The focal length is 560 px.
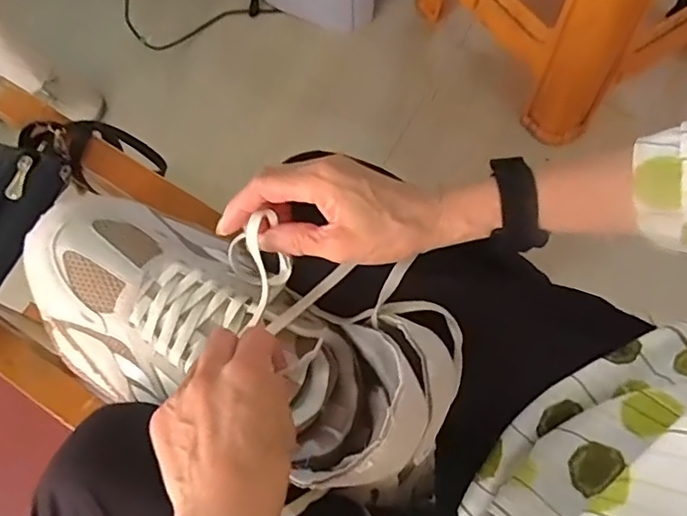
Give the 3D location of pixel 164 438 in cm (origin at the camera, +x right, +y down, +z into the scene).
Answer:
(-9.6, 9.7, 30.1)

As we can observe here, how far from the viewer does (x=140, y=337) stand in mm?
383

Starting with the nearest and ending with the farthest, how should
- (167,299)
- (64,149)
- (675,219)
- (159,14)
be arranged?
(675,219), (167,299), (64,149), (159,14)

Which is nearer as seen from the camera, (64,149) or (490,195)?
(490,195)

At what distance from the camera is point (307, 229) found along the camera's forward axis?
1.164 ft

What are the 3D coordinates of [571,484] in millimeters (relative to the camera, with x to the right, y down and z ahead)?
(132, 131, 325)

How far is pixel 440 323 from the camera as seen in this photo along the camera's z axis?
14.60 inches

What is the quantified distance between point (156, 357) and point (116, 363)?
4.1cm

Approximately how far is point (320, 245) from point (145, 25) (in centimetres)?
78.7

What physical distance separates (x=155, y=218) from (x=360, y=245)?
0.583ft

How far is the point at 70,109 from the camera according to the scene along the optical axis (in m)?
0.907

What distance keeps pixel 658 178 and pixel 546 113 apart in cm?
58.2

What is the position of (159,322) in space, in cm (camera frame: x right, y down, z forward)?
(-12.6, 4.4, 38.4)

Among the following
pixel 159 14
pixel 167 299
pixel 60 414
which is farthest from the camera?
pixel 159 14

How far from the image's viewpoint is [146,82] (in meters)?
0.975

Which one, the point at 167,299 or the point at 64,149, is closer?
the point at 167,299

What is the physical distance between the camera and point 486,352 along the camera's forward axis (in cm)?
39.1

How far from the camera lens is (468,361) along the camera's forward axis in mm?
391

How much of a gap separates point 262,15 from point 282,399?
867 millimetres

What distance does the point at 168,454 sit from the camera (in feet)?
0.974

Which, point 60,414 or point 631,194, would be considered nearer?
point 631,194

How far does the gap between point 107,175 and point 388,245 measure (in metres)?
0.320

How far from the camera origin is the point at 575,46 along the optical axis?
2.528 feet
